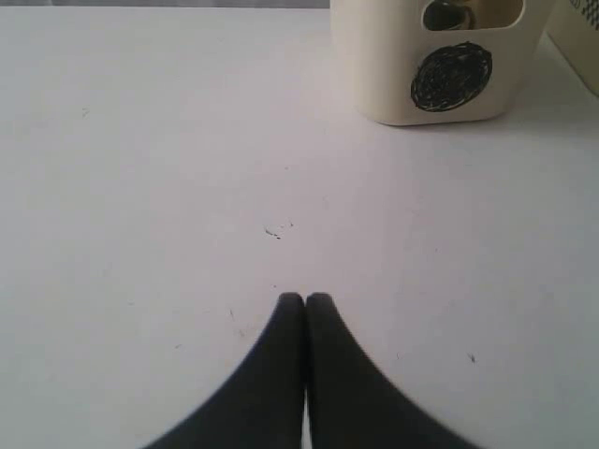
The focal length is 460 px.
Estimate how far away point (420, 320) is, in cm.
27.9
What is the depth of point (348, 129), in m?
0.436
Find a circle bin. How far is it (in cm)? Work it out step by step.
Pixel: (416, 69)
Edges: (340, 62), (530, 62)
Apparent size = 530 − 340 = 190 px
Actual size ≈ 17.2 cm
Distance = focal length × actual size ÷ apparent size = 460 × 17.2 ÷ 190 = 41.6 cm
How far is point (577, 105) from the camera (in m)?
0.464
